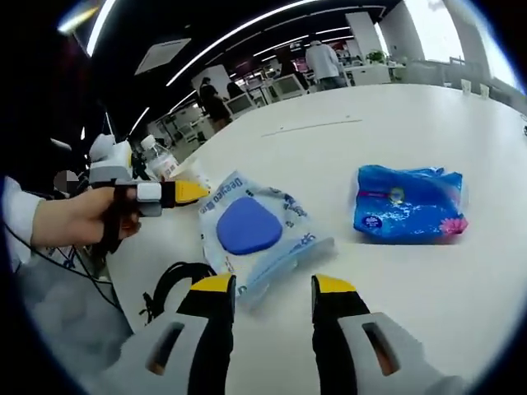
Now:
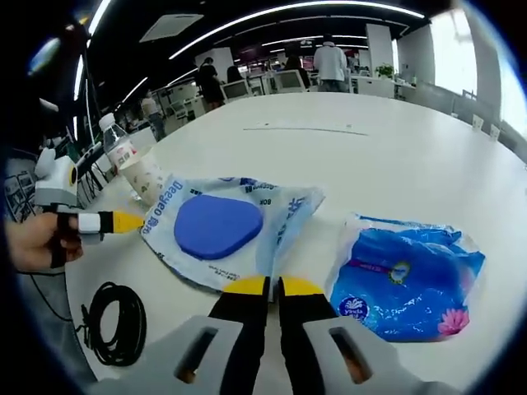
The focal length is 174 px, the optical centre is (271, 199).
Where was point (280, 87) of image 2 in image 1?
[280, 94]
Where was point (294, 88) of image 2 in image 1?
[294, 92]
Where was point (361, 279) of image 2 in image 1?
[371, 203]
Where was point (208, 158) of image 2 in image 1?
[241, 162]
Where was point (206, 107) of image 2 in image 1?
[213, 126]
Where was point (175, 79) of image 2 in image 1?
[176, 104]
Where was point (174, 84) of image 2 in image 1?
[176, 109]
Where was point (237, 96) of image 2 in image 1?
[242, 110]
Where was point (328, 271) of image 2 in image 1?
[351, 208]
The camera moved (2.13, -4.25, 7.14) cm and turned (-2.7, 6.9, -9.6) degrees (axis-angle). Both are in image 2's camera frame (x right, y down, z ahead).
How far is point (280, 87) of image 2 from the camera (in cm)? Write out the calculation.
Same point in image 1: (280, 94)
Lens distortion: too large to triangulate
Estimated depth ≈ 235.8 cm
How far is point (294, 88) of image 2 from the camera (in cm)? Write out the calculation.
Same point in image 1: (294, 92)
Lens distortion: too large to triangulate
Estimated depth ≈ 220.5 cm
